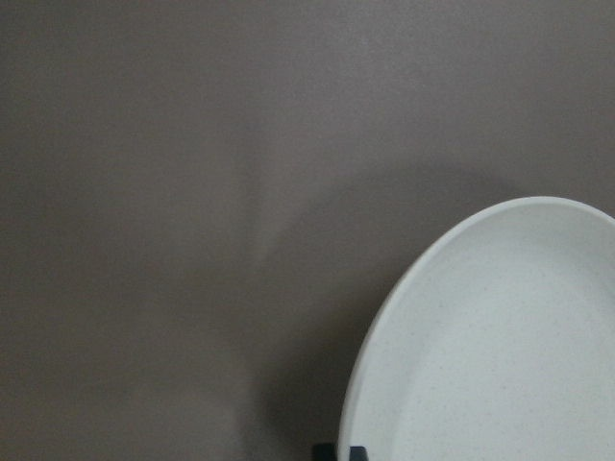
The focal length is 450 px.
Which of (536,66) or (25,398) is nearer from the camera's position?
(25,398)

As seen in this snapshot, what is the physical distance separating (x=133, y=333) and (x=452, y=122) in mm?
176

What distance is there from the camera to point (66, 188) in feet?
0.566

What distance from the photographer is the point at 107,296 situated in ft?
0.571

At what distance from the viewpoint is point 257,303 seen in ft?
0.623

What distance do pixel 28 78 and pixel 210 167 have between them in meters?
0.076

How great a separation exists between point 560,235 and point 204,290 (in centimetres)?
15.3

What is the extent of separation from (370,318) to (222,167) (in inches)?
3.70

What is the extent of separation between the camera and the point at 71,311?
0.170 meters

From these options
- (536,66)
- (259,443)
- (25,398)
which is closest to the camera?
(25,398)

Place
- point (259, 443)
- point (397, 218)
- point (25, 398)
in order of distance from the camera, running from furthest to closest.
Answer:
1. point (397, 218)
2. point (259, 443)
3. point (25, 398)

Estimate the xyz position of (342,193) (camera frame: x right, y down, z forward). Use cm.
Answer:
(1.6, -1.8, 20.4)

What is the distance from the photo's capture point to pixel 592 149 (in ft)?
0.810

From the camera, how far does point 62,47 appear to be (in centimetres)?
17.5

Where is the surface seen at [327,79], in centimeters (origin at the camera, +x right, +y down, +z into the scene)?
(0.9, -7.1, 20.5)

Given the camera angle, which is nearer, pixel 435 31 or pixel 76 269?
pixel 76 269

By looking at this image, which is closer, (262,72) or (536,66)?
(262,72)

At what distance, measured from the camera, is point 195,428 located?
0.590ft

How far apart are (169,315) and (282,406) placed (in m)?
0.062

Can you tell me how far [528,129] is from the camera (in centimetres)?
23.5

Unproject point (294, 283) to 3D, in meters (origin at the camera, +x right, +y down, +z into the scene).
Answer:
(-0.006, 0.022, 0.195)

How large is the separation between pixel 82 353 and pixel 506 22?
0.842 feet

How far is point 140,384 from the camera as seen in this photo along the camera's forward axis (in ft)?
0.575
